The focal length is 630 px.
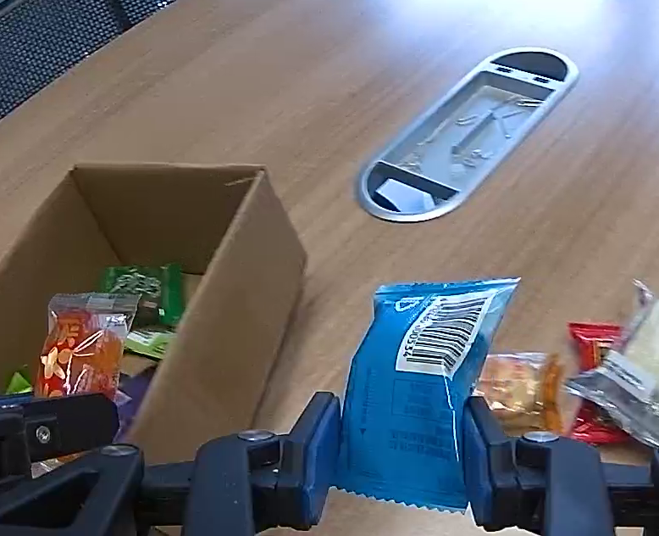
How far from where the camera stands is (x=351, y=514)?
1.005ft

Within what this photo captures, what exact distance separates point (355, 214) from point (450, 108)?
143mm

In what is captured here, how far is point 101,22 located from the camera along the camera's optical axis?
93.1 cm

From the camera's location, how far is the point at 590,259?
0.377m

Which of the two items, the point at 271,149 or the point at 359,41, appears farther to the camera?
the point at 359,41

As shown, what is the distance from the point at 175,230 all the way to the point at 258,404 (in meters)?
0.129

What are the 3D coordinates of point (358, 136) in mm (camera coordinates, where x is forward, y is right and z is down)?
(523, 24, -110)

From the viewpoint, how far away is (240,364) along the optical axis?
1.057 ft

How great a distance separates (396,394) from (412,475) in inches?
0.73

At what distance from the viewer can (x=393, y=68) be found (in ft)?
1.926

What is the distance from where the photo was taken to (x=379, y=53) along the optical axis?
0.614 meters

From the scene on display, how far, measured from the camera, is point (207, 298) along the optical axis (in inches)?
11.73

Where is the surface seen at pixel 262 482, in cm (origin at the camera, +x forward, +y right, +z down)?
(10.0, -1.2, 3.5)

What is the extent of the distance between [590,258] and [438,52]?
30.3cm

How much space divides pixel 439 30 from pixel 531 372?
0.434 m

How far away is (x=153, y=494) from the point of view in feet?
0.298

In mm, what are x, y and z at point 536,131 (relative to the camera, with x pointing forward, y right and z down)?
(475, 163, -109)

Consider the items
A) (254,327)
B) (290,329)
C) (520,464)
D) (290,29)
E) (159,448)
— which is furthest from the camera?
(290,29)

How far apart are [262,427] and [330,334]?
0.241ft

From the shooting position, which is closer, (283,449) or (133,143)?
(283,449)

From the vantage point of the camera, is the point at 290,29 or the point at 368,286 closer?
the point at 368,286

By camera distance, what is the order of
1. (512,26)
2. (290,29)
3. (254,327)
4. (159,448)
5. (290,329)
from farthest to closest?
(290,29)
(512,26)
(290,329)
(254,327)
(159,448)

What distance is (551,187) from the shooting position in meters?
0.428
